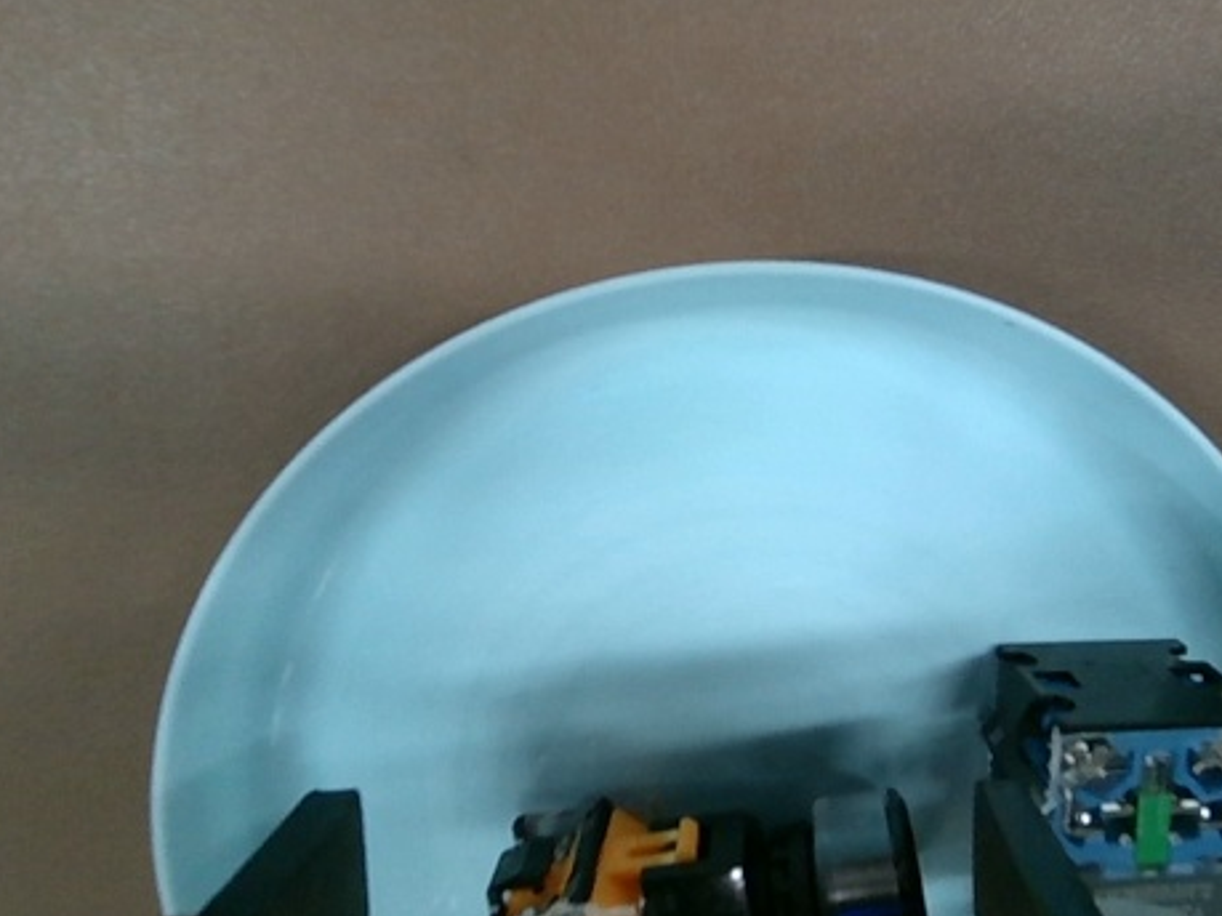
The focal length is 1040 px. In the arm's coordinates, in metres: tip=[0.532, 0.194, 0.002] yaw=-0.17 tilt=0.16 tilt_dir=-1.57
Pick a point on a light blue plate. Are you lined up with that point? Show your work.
Light blue plate: at (693, 536)
Spot straight below the gripper: (675, 806)
Offset right in the image ~ 0.004 m
Offset up in the image ~ 0.040 m
Image right, in the arm's axes = (cos(yaw), sin(yaw)) = (cos(-0.17), sin(-0.17)) = (0.986, -0.169)
Image up, in the arm's axes = (-sin(yaw), cos(yaw)) = (0.169, 0.986)
Move = offset right * image right + offset up * image up = 0.004 * (0.986, -0.169) + 0.040 * (0.169, 0.986) = (0.011, 0.039) m
Goal = tip + move = (0.532, 0.194) + (0.011, 0.039) = (0.543, 0.233) m
Distance to move = sqrt(0.011**2 + 0.039**2) = 0.041 m
Lined up (within 0.02 m)? 0.041 >= 0.02, so no
